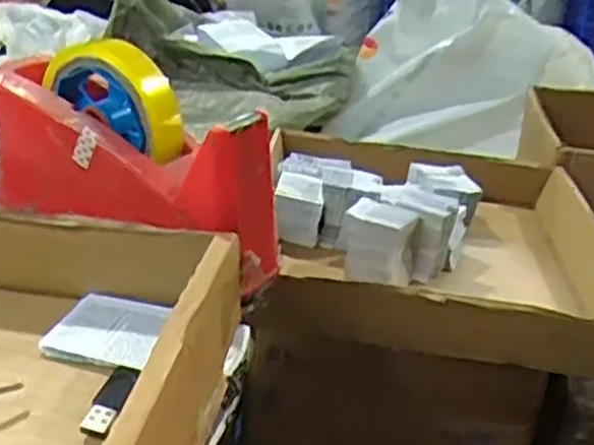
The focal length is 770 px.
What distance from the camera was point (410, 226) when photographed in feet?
2.424

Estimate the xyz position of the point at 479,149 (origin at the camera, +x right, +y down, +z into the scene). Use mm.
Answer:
(353, -141, 1507)

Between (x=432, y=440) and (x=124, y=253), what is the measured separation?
1.658 ft

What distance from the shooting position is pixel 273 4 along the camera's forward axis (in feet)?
9.160

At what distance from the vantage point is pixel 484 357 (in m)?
0.656

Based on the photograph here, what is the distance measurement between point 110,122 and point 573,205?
65.0cm

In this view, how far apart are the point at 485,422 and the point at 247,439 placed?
10.42 inches

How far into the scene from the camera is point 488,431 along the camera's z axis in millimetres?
792

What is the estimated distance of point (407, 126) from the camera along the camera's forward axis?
1.422 meters

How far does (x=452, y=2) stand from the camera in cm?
135.0

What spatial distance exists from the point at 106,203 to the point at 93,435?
16.3 centimetres

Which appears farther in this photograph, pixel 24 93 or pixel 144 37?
pixel 144 37

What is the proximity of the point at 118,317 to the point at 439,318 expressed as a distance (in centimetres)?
31.5

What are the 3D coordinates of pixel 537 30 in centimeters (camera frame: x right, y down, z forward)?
(40.0, -31.9, 129.9)

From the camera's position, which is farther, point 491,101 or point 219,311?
point 491,101

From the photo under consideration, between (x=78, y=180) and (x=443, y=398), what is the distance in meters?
0.467

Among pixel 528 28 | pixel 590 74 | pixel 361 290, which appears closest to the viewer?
pixel 361 290

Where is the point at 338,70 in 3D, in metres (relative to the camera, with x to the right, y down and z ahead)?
(0.071, -0.263, 1.337)

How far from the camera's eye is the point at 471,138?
1.465 metres

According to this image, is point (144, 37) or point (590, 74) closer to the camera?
point (144, 37)

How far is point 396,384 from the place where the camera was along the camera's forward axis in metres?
0.775

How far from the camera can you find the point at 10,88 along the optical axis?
463mm

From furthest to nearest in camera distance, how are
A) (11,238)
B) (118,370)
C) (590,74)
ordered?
1. (590,74)
2. (11,238)
3. (118,370)
